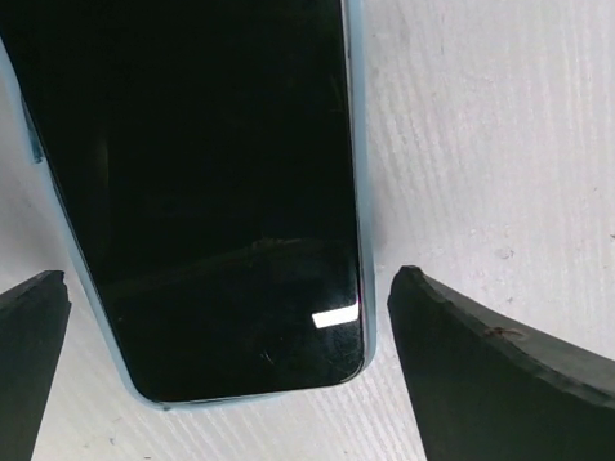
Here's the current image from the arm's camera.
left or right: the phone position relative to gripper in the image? Left.
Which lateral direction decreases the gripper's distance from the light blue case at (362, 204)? Right.
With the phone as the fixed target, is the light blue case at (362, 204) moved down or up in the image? Up.
